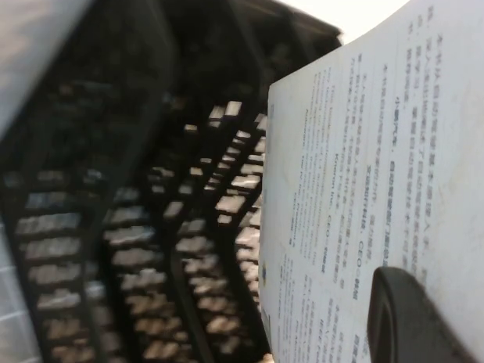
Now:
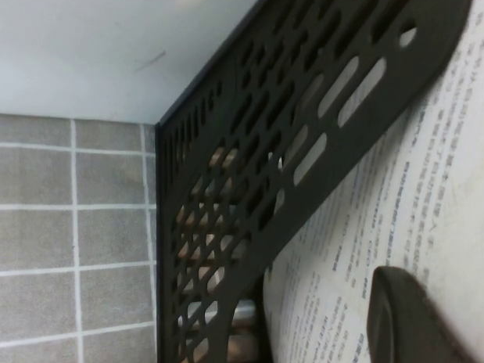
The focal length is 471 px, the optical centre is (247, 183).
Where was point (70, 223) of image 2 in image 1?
out of view
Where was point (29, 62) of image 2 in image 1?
out of view
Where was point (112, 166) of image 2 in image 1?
out of view
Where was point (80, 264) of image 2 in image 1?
out of view
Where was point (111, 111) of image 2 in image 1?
out of view
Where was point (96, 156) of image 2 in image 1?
out of view
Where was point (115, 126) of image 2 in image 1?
out of view
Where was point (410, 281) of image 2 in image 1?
on the gripper
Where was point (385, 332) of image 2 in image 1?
on the gripper
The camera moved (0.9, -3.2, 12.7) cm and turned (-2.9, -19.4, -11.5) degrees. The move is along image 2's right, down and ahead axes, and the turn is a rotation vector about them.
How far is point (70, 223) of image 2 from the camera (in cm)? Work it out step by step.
Match in image 1: out of view, so can't triangulate
Depth ≈ 33.4 cm
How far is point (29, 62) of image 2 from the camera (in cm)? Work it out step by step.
Match in image 1: out of view, so can't triangulate
Depth ≈ 28.5 cm
